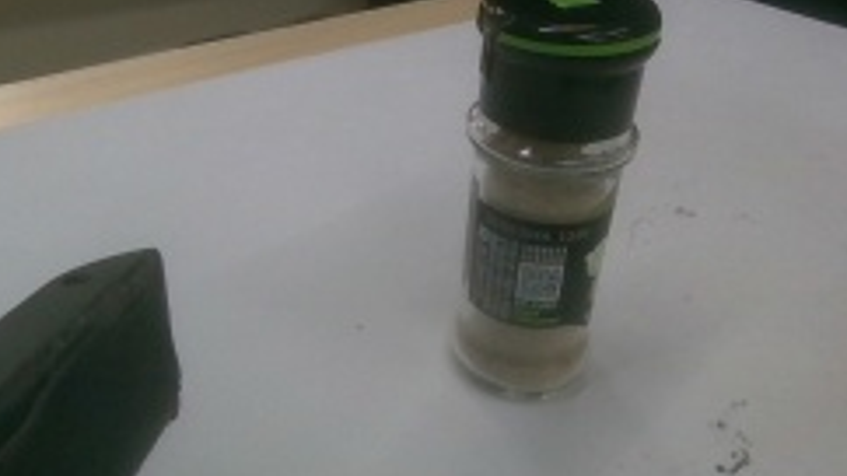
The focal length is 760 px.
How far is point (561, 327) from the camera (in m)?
0.204
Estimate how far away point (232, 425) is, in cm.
20.2
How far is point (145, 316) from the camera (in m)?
0.083
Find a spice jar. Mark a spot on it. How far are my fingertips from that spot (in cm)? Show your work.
Where the fingertips would meet: at (506, 282), depth: about 11.4 cm
Spice jar: at (572, 29), depth: about 16.0 cm
Forward = object depth - fingertip depth = 16.0 - 11.4 = 4.6 cm
Right of the fingertips: about 1.8 cm
Down from the fingertips: about -5.0 cm
Total distance = sqrt(forward^2 + right^2 + down^2) = sqrt(4.6^2 + 1.8^2 + (-5.0)^2) = 7.0 cm
